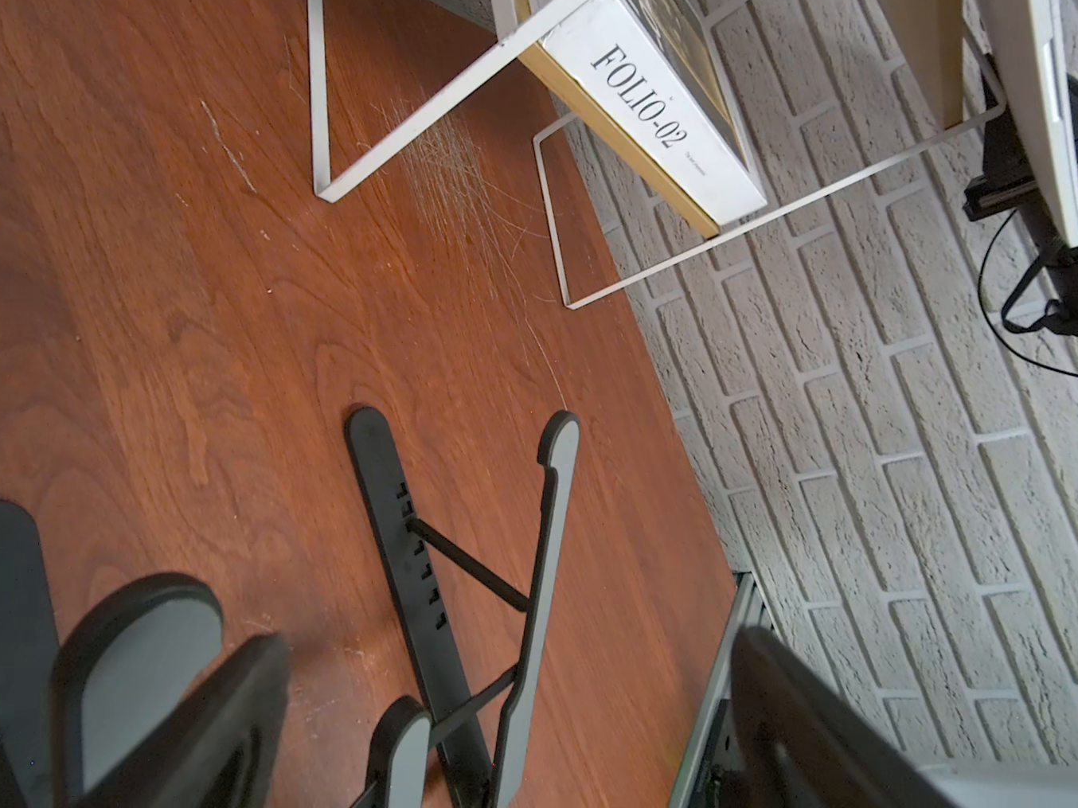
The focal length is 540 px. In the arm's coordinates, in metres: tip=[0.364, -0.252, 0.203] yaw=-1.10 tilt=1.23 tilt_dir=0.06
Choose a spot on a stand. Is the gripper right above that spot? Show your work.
Stand: pixel (425, 614)
Going straight down, the gripper lands at: (136, 686)
Offset right in the picture ~ 0.134 m
Offset up in the picture ~ 0.036 m
Picture right, in the arm's axes = (cos(yaw), sin(yaw)) = (cos(-1.10), sin(-1.10)) = (0.454, -0.891)
Picture up, in the arm's axes = (-sin(yaw), cos(yaw)) = (0.891, 0.454)
Move = offset right * picture right + offset up * picture up = 0.134 * (0.454, -0.891) + 0.036 * (0.891, 0.454) = (0.093, -0.103) m
Target = tip + move = (0.364, -0.252) + (0.093, -0.103) = (0.457, -0.355) m
Length of the move = sqrt(0.093**2 + (-0.103)**2) = 0.139 m
Lined up (within 0.02 m)? 0.139 >= 0.02, so no
